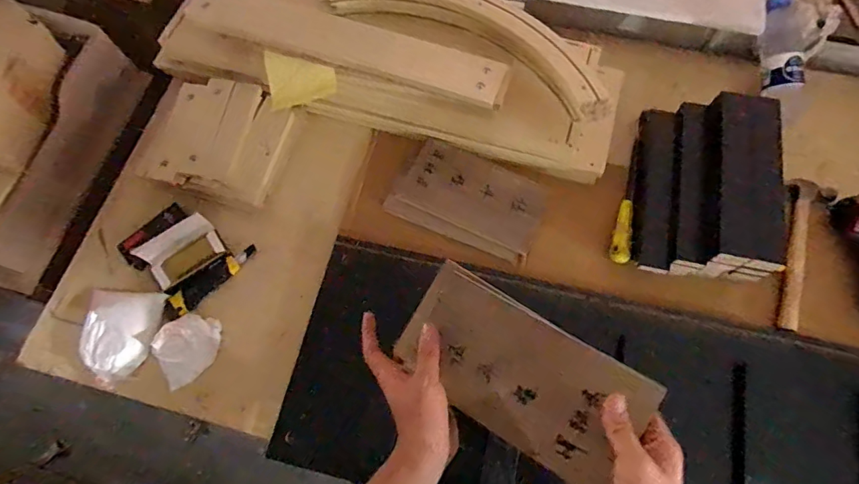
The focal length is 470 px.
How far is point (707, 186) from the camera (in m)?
0.73
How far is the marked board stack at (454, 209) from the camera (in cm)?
83.8
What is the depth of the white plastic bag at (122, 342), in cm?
74.2
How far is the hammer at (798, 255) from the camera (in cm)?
77.6
